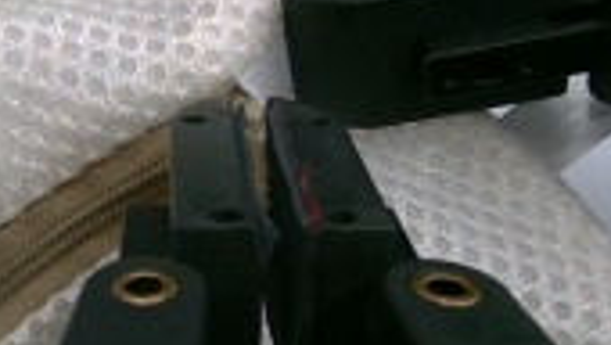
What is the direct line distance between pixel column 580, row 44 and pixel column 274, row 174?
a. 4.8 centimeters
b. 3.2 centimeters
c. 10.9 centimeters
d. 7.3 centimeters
a
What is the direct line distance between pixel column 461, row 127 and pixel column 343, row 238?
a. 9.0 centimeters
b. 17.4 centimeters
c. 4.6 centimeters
c
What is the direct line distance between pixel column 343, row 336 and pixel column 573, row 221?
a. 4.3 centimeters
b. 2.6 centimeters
a
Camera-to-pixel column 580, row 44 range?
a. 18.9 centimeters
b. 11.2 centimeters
b
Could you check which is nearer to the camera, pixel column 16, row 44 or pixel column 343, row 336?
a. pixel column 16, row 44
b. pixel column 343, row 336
b
